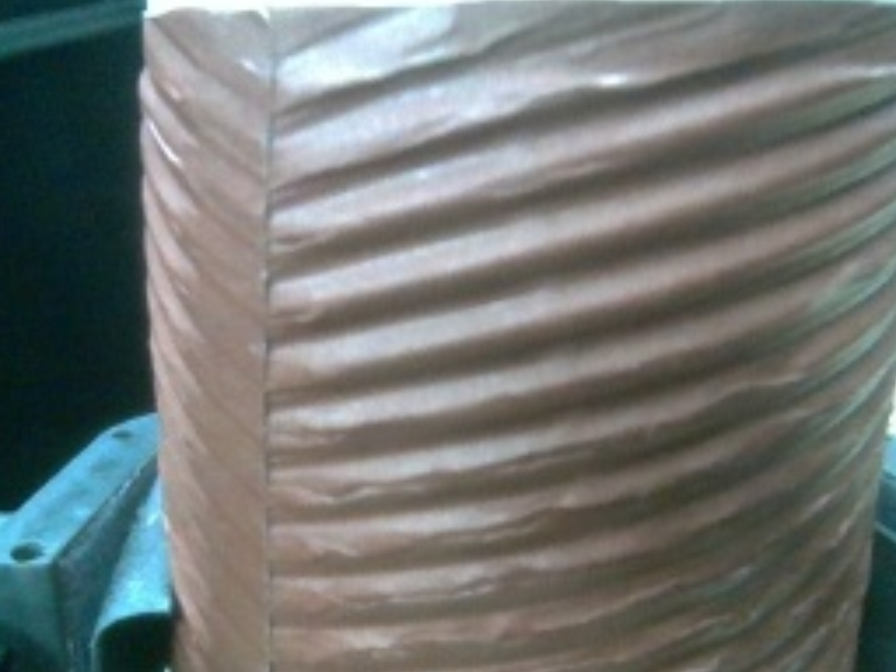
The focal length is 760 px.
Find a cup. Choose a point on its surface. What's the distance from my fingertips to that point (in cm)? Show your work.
Where the fingertips would meet: pixel (475, 443), depth ≈ 11.2 cm
Cup: pixel (551, 414), depth ≈ 4.9 cm
Forward = object depth - fingertip depth = 4.9 - 11.2 = -6.3 cm
Right of the fingertips ≈ 0.0 cm
Down from the fingertips ≈ -0.6 cm
Distance = √(forward² + right² + down²) = √((-6.3)² + 0.0² + (-0.6)²) = 6.3 cm
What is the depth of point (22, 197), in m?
1.124
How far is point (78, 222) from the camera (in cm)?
117.2
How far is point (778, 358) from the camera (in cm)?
5.3
